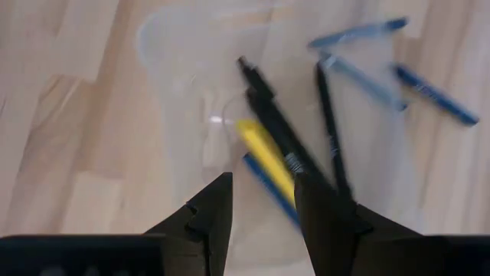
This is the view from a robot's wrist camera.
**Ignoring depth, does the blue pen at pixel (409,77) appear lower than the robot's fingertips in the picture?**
No

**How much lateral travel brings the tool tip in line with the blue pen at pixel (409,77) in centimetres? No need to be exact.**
13 centimeters right

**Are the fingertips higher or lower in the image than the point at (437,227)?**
Higher

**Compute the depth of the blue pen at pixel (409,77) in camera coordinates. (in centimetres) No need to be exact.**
21 centimeters

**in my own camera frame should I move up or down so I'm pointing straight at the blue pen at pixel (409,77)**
Up

